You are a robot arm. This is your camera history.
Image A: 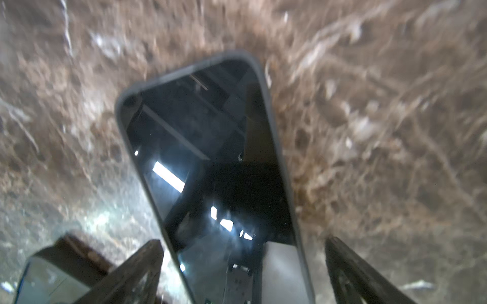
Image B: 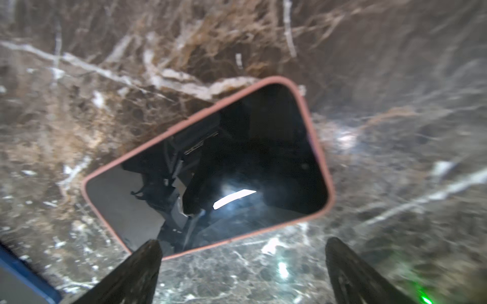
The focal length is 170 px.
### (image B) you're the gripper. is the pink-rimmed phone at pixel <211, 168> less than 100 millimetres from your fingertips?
Yes.

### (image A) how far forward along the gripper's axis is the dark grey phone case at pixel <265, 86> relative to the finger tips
24 millimetres.

